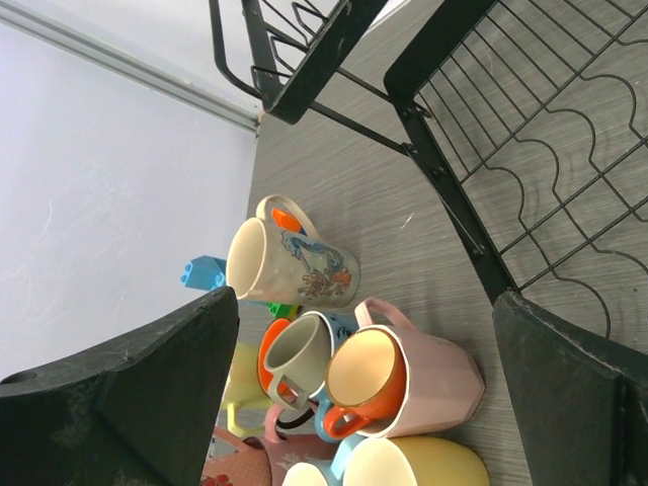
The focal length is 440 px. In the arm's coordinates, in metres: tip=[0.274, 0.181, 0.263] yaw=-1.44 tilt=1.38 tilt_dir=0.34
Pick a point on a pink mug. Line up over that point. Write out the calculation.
Pink mug: pixel (446, 387)
Where the gripper would land: (626, 368)
Gap right in the image ≈ -0.114 m
Gap up in the image ≈ -0.006 m
Image right, in the arm's axes = (cos(yaw), sin(yaw)) = (cos(-1.44), sin(-1.44)) = (0.130, -0.991)
Image up, in the arm's axes = (-sin(yaw), cos(yaw)) = (0.991, 0.130)
Move = gap right × image right + gap up × image up = -0.114 × (0.130, -0.991) + (-0.006) × (0.991, 0.130) = (-0.021, 0.112) m
Goal = tip + move = (0.274, 0.181) + (-0.021, 0.112) = (0.253, 0.293) m
Length of the move = √((-0.021)² + 0.112²) = 0.114 m
Already lined up (within 0.02 m)? 0.114 ≥ 0.02, so no
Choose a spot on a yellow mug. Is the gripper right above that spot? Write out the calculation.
Yellow mug: pixel (404, 461)
Where the gripper would land: (626, 368)
Gap right in the image ≈ -0.128 m
Gap up in the image ≈ -0.057 m
Image right, in the arm's axes = (cos(yaw), sin(yaw)) = (cos(-1.44), sin(-1.44)) = (0.130, -0.991)
Image up, in the arm's axes = (-sin(yaw), cos(yaw)) = (0.991, 0.130)
Move = gap right × image right + gap up × image up = -0.128 × (0.130, -0.991) + (-0.057) × (0.991, 0.130) = (-0.073, 0.119) m
Goal = tip + move = (0.274, 0.181) + (-0.073, 0.119) = (0.201, 0.300) m
Length of the move = √((-0.073)² + 0.119²) = 0.140 m
Lined up (within 0.02 m)? 0.140 ≥ 0.02, so no
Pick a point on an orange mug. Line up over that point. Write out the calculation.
Orange mug: pixel (365, 377)
Where the gripper would land: (626, 368)
Gap right in the image ≈ -0.142 m
Gap up in the image ≈ 0.000 m
Image right, in the arm's axes = (cos(yaw), sin(yaw)) = (cos(-1.44), sin(-1.44)) = (0.130, -0.991)
Image up, in the arm's axes = (-sin(yaw), cos(yaw)) = (0.991, 0.130)
Move = gap right × image right + gap up × image up = -0.142 × (0.130, -0.991) + 0.000 × (0.991, 0.130) = (-0.018, 0.141) m
Goal = tip + move = (0.274, 0.181) + (-0.018, 0.141) = (0.256, 0.322) m
Length of the move = √((-0.018)² + 0.141²) = 0.142 m
Already lined up (within 0.02 m)? 0.142 ≥ 0.02, so no
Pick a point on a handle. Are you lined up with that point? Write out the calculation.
Handle: pixel (374, 304)
Where the gripper would land: (626, 368)
Gap right in the image ≈ -0.172 m
Gap up in the image ≈ 0.070 m
Image right, in the arm's axes = (cos(yaw), sin(yaw)) = (cos(-1.44), sin(-1.44)) = (0.130, -0.991)
Image up, in the arm's axes = (-sin(yaw), cos(yaw)) = (0.991, 0.130)
Move = gap right × image right + gap up × image up = -0.172 × (0.130, -0.991) + 0.070 × (0.991, 0.130) = (0.047, 0.180) m
Goal = tip + move = (0.274, 0.181) + (0.047, 0.180) = (0.321, 0.361) m
Length of the move = √(0.047² + 0.180²) = 0.186 m
Lined up (within 0.02 m)? 0.186 ≥ 0.02, so no
